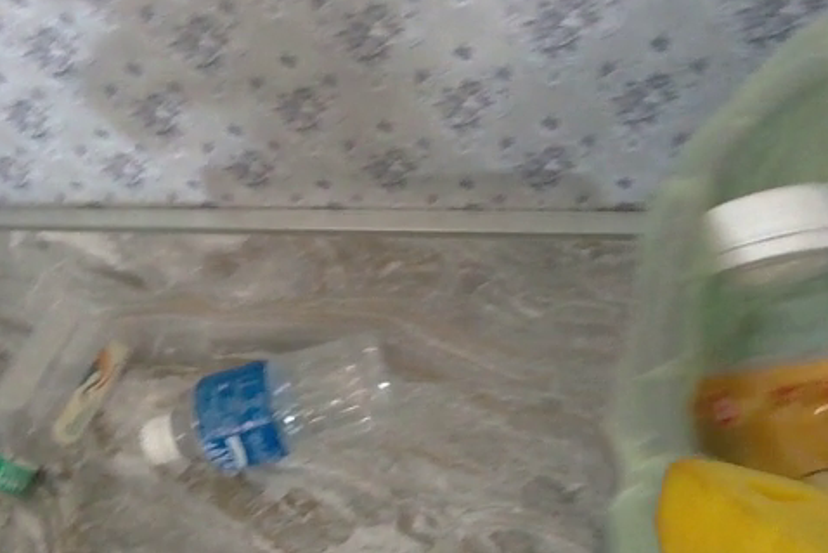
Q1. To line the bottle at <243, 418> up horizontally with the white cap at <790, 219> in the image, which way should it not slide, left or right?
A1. left

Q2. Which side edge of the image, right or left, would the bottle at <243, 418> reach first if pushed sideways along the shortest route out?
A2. left

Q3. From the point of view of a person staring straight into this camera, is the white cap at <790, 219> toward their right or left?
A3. left

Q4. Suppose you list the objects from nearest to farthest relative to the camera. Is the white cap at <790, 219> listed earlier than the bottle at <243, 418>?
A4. yes

